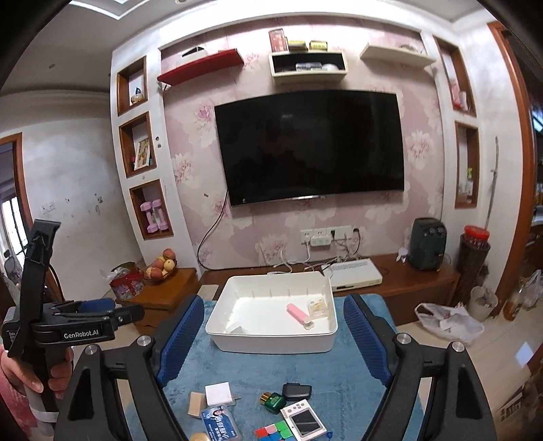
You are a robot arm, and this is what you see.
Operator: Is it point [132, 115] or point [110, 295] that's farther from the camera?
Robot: point [110, 295]
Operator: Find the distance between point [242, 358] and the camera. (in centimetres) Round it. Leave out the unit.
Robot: 45
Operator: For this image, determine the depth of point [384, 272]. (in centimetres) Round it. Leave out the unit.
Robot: 113
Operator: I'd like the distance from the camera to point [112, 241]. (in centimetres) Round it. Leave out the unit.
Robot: 195
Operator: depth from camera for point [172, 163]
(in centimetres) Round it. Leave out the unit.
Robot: 116
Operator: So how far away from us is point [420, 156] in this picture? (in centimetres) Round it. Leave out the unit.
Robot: 103
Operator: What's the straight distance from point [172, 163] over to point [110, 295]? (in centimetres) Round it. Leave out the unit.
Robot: 172
